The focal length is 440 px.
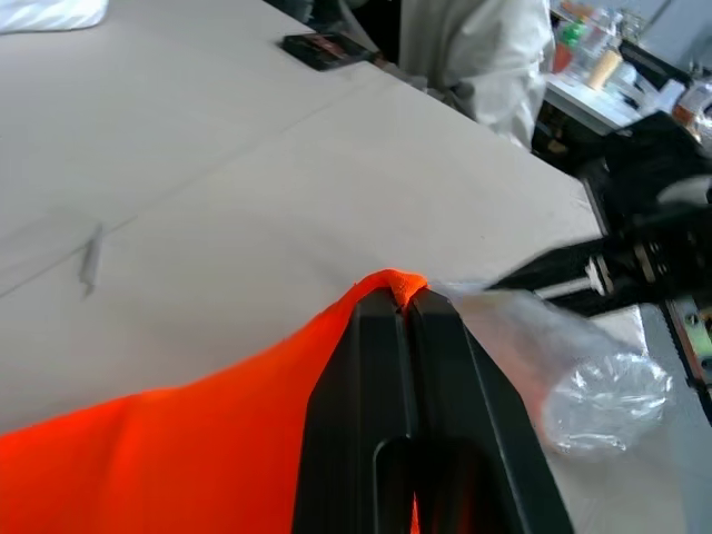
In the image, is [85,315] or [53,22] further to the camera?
[53,22]

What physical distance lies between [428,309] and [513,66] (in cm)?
90.7

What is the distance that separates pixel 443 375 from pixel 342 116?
1.475 ft

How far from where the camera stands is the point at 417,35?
35.07 inches

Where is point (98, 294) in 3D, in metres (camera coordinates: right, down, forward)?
(-0.132, 0.013, 0.223)

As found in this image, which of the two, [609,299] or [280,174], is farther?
[280,174]

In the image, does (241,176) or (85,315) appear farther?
(241,176)

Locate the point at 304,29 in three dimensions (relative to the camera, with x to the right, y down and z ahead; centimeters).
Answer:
(-7.3, -34.2, 61.9)

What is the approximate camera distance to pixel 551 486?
56 millimetres

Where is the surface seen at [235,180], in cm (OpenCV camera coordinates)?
(-9.0, -6.6, 32.9)

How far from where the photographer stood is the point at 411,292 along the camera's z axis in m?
0.091

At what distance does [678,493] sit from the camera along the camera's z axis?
0.271 metres

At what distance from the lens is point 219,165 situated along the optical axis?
0.336 m

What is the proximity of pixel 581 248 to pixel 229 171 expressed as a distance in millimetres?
248

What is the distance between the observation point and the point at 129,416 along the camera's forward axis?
17.0 centimetres

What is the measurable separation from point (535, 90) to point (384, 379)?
3.142ft

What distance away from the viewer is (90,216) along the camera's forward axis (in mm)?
256

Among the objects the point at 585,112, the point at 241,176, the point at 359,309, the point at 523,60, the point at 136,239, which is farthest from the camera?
the point at 585,112

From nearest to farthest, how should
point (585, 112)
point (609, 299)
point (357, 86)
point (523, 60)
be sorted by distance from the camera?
point (609, 299) → point (357, 86) → point (523, 60) → point (585, 112)

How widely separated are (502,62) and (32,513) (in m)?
0.933

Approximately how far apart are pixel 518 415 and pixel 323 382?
1.16 inches

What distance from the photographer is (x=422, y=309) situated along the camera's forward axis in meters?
0.081

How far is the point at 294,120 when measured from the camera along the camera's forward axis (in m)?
0.428
